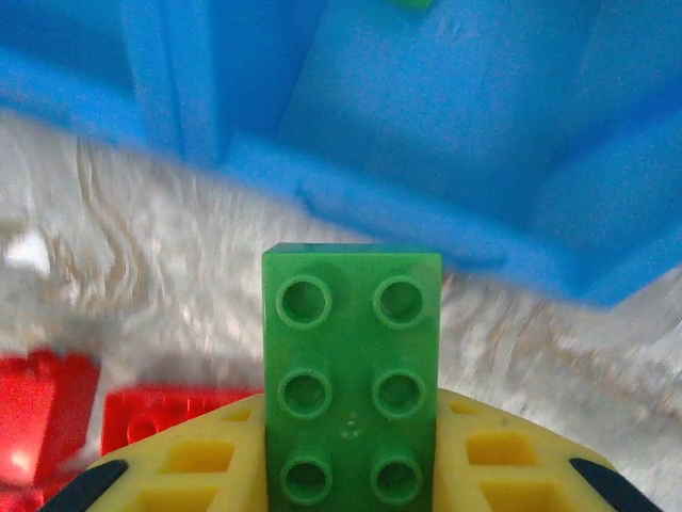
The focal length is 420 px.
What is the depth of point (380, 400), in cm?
7.3
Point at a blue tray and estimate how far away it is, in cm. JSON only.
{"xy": [503, 133], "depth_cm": 19.7}
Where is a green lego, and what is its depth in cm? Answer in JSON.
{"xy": [352, 312], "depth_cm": 7.3}
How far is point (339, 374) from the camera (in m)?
0.074
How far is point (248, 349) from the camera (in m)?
0.190
